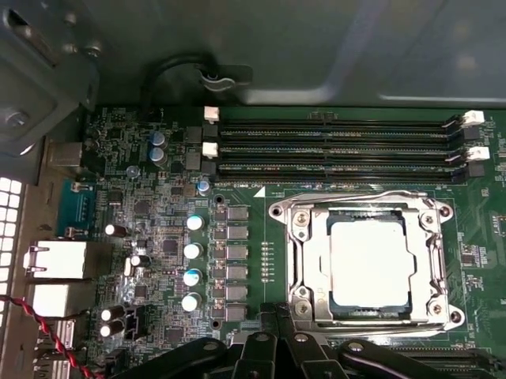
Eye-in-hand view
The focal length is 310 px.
the metal cpu cover located at [366, 254] - width = 82mm
the green motherboard located at [150, 197] z distance from camera = 175mm
the metal cpu cover located at [366, 254] depth estimate = 162mm
